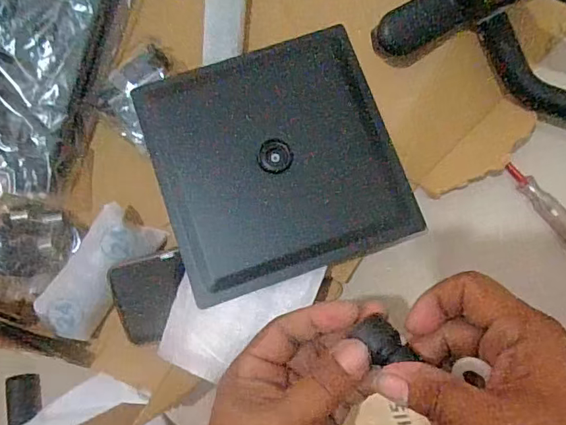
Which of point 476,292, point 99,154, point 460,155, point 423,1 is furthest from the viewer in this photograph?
point 99,154

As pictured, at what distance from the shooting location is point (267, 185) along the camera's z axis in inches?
15.85

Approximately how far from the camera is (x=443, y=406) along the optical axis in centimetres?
23.4

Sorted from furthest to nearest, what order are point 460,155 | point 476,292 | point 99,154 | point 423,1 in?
point 99,154
point 460,155
point 423,1
point 476,292

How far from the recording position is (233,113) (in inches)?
15.88

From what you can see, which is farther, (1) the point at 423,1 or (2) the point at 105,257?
(2) the point at 105,257

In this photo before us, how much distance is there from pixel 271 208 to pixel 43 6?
0.855 feet

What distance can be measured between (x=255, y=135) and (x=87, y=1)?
0.625ft

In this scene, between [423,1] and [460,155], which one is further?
[460,155]

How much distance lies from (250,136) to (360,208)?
0.11 meters

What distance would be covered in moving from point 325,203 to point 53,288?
245mm

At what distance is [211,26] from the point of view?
42.7 cm

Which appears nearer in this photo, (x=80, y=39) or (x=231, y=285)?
(x=231, y=285)

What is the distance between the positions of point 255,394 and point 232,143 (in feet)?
0.69

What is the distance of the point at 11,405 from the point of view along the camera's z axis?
0.46 meters

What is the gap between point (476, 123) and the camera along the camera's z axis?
0.41 meters

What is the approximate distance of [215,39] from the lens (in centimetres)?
42.7

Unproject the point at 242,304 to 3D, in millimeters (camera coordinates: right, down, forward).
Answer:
(-32, 72, 378)

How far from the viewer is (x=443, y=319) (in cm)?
26.5

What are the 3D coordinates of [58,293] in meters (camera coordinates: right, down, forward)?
(-0.194, 0.070, 0.420)

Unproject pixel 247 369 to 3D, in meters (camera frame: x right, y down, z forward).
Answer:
(-0.020, 0.088, 0.273)

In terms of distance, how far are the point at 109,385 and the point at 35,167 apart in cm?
20.3

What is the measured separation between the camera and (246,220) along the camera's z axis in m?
0.40
